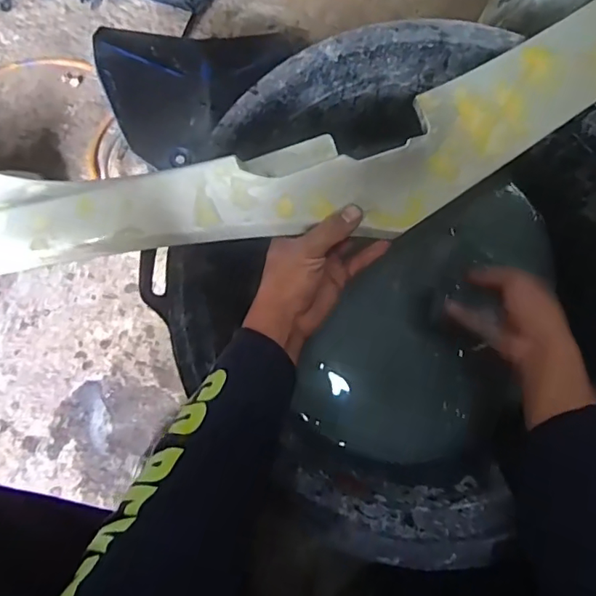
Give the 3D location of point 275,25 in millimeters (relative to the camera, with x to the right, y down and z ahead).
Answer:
(-30, -383, 698)

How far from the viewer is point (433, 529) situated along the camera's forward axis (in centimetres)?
45.3

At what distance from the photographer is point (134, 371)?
655 mm

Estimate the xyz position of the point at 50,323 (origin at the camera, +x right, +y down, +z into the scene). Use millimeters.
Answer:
(-295, 26, 670)

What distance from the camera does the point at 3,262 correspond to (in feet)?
1.46

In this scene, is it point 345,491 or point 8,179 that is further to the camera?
point 345,491

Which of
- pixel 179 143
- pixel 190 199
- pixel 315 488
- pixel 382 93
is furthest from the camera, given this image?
pixel 179 143

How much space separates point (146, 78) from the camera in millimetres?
601

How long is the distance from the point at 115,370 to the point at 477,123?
1.620 ft

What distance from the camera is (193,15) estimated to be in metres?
0.71

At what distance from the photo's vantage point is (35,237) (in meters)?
0.44

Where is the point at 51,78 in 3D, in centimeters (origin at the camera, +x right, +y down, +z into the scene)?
(-32.7, -29.6, 70.6)

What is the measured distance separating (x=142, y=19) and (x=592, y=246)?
2.166 ft

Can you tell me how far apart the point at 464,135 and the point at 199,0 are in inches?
18.13

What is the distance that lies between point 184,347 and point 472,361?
0.987 feet

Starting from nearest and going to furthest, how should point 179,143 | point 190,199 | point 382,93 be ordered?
point 190,199 < point 382,93 < point 179,143

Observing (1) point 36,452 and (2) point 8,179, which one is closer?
(2) point 8,179

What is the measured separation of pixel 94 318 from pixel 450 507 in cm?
45.7

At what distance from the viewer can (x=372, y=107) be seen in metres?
0.55

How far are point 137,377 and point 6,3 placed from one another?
524mm

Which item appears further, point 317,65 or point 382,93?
point 382,93

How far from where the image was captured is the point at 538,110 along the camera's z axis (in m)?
0.43

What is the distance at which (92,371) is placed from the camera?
0.66 m
